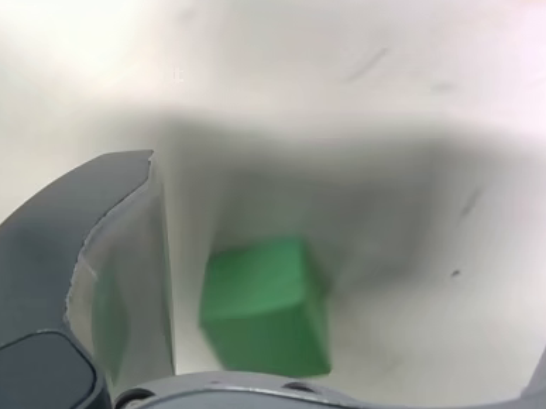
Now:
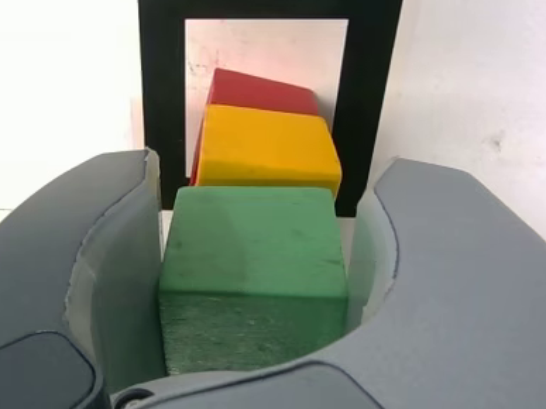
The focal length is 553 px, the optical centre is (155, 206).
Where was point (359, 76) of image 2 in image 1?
out of view
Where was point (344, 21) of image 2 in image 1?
out of view
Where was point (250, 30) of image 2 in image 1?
out of view
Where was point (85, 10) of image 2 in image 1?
out of view
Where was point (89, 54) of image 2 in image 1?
out of view
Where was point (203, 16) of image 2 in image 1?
out of view
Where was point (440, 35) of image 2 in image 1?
out of view
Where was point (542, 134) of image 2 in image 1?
out of view
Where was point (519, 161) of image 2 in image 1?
out of view
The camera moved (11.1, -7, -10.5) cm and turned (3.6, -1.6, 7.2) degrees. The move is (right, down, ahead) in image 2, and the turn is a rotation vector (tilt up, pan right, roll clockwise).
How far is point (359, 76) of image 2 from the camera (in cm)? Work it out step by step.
Same point in image 1: out of view, so can't triangulate
Estimated depth ≈ 21.7 cm
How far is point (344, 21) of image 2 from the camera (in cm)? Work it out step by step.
Same point in image 1: out of view, so can't triangulate
Estimated depth ≈ 20.6 cm
